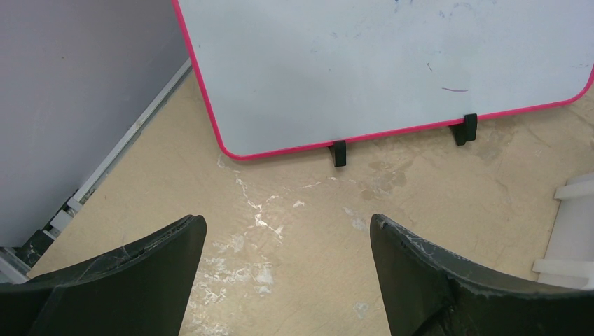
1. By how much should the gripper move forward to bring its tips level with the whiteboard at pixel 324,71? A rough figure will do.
I'd say 20 cm.
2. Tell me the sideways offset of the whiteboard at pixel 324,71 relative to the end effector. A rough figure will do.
It's 3 cm right.
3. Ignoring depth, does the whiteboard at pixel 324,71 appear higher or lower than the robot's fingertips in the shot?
The whiteboard at pixel 324,71 is higher in the shot.
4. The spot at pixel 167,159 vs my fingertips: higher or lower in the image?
The spot at pixel 167,159 is higher in the image.
